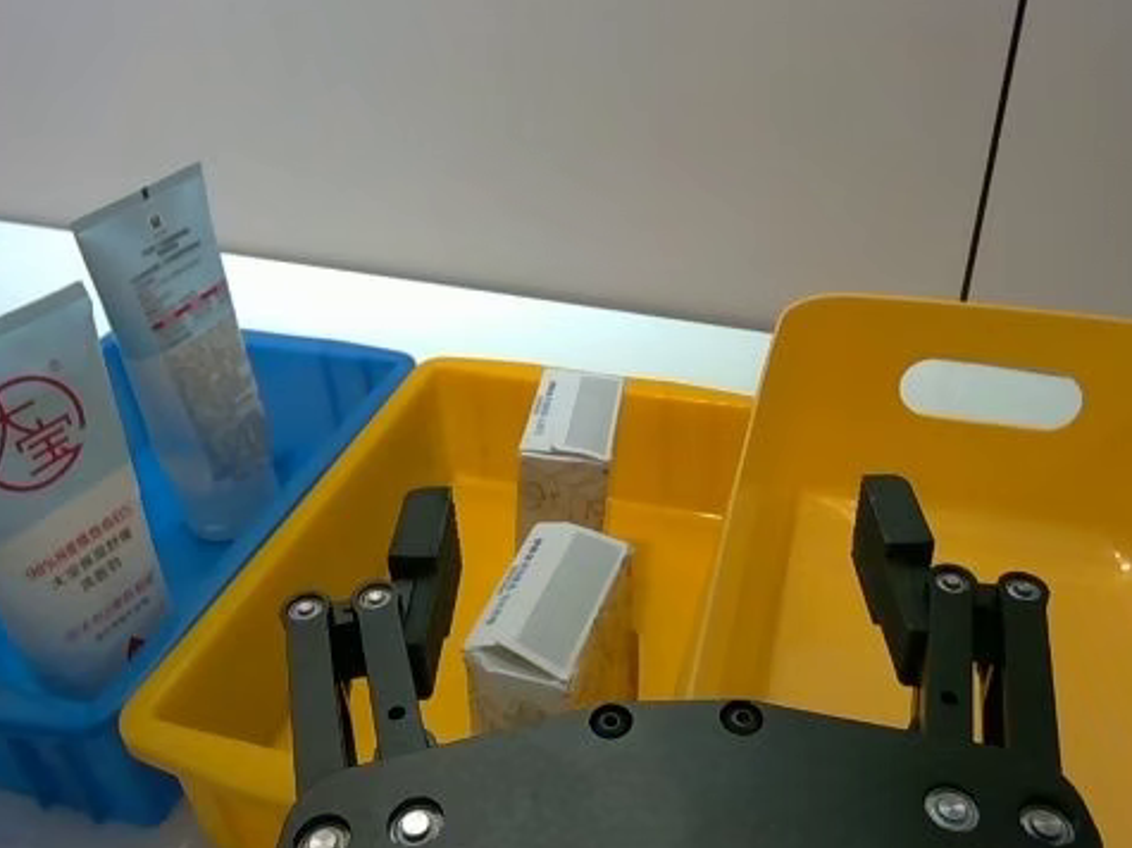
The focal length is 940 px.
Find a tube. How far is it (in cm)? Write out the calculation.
Location: (148, 248)
Opposite edges: (129, 373), (242, 344)
Apparent size = sqrt((242 - 129)**2 + (373 - 344)**2) = 117 px
Physical size ~ 5.0 cm
Depth = focal length * physical size / apparent size = 940 * 5.0 / 117 = 40.2 cm
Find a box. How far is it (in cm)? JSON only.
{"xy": [551, 649], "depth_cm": 27.1}
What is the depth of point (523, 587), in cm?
29.0
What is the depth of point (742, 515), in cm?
34.0
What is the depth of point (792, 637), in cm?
41.3
